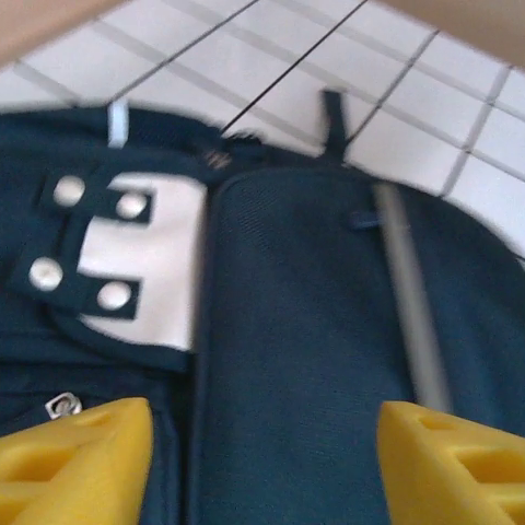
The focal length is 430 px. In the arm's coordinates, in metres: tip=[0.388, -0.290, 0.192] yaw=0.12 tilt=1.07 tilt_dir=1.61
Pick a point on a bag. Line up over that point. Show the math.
Bag: pixel (187, 268)
Going straight down, the gripper lands at: (228, 483)
Offset right in the image ≈ -0.026 m
Offset up in the image ≈ 0.102 m
Image right, in the arm's axes = (cos(yaw), sin(yaw)) = (cos(0.12), sin(0.12)) = (0.993, 0.120)
Image up, in the arm's axes = (-sin(yaw), cos(yaw)) = (-0.120, 0.993)
Move = offset right * image right + offset up * image up = -0.026 * (0.993, 0.120) + 0.102 * (-0.120, 0.993) = (-0.038, 0.098) m
Goal = tip + move = (0.388, -0.290) + (-0.038, 0.098) = (0.350, -0.192) m
Length of the move = sqrt((-0.038)^2 + 0.098^2) = 0.105 m
Lined up before the move (within 0.02 m)? 0.105 >= 0.02, so no
